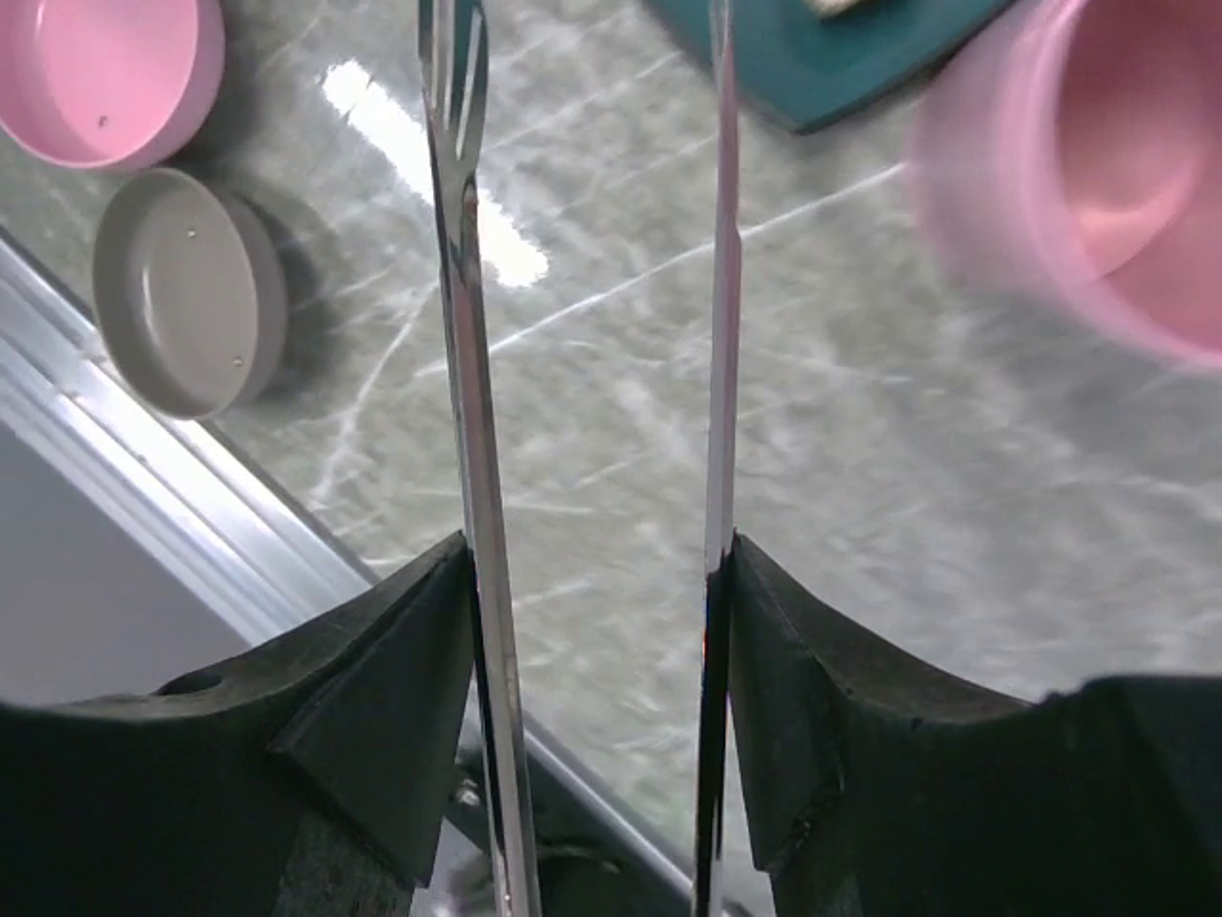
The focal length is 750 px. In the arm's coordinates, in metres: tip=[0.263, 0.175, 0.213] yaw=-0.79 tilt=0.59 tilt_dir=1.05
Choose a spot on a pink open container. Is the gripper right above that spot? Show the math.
Pink open container: at (1108, 172)
Where the gripper would land: (699, 361)
Error right in the image ≈ 0.154 m
Error up in the image ≈ 0.077 m
Image right, in the arm's axes = (cos(yaw), sin(yaw)) = (cos(-0.79), sin(-0.79)) = (0.704, -0.710)
Image up, in the arm's axes = (-sin(yaw), cos(yaw)) = (0.710, 0.704)
Move = error right × image right + error up × image up = 0.154 × (0.704, -0.710) + 0.077 × (0.710, 0.704) = (0.163, -0.055) m
Goal = tip + move = (0.263, 0.175) + (0.163, -0.055) = (0.426, 0.120) m
Distance to move = √(0.163² + (-0.055)²) = 0.172 m
Lined up (within 0.02 m)? 0.172 ≥ 0.02, so no
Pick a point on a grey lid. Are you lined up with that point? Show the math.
Grey lid: at (188, 287)
Where the gripper would land: (699, 361)
Error right in the image ≈ -0.250 m
Error up in the image ≈ 0.031 m
Image right, in the arm's axes = (cos(yaw), sin(yaw)) = (cos(-0.79), sin(-0.79)) = (0.704, -0.710)
Image up, in the arm's axes = (-sin(yaw), cos(yaw)) = (0.710, 0.704)
Move = error right × image right + error up × image up = -0.250 × (0.704, -0.710) + 0.031 × (0.710, 0.704) = (-0.154, 0.199) m
Goal = tip + move = (0.263, 0.175) + (-0.154, 0.199) = (0.109, 0.374) m
Distance to move = √((-0.154)² + 0.199²) = 0.252 m
Lined up (within 0.02 m)? 0.252 ≥ 0.02, so no
